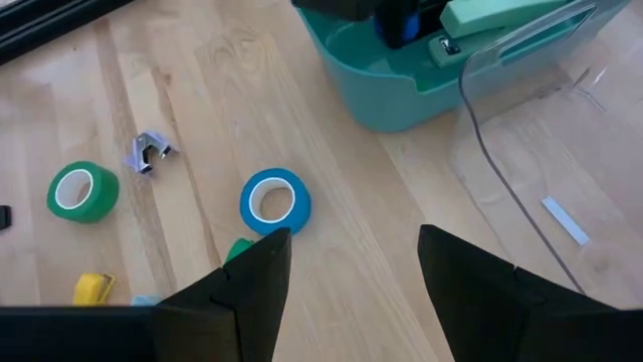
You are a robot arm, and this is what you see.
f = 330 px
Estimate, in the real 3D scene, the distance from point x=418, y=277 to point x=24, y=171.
17.8 inches.
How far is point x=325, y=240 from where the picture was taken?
11.7 inches.
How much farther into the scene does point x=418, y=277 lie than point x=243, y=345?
8.4 inches.
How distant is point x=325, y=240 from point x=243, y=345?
9.3 inches.
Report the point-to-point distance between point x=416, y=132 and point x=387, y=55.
3.7 inches.
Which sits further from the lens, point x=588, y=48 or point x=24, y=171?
Point x=24, y=171.
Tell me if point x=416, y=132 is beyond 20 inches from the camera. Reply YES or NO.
NO.
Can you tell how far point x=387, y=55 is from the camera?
13.7 inches.
